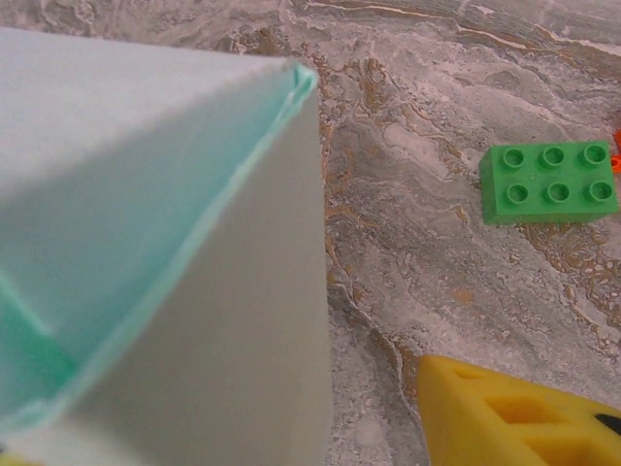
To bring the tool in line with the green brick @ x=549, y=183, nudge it right.
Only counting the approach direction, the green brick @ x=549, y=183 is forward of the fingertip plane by 8.4cm.
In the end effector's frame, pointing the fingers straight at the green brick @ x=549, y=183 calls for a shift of 10.1cm right and 2.3cm up.
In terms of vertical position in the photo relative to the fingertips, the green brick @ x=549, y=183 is further up.
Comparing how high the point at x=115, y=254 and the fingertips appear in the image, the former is higher.
